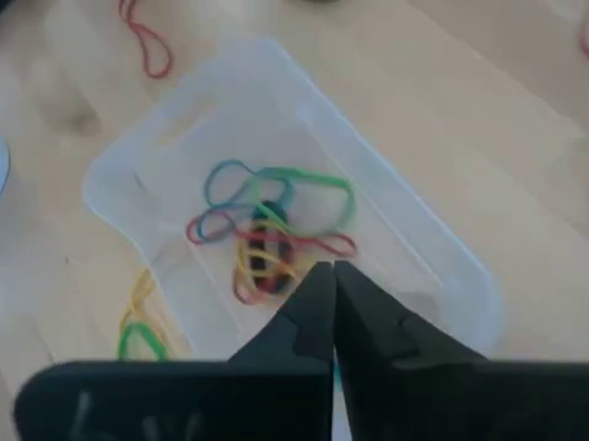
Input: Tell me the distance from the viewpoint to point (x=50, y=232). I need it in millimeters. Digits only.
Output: 332
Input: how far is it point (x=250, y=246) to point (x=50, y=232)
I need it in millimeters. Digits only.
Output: 197
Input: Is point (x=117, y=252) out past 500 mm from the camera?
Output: no
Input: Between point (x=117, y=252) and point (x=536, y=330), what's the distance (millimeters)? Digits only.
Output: 287
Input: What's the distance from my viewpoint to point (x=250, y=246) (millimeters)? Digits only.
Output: 248
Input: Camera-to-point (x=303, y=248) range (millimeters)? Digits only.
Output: 253
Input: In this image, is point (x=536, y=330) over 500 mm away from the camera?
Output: no
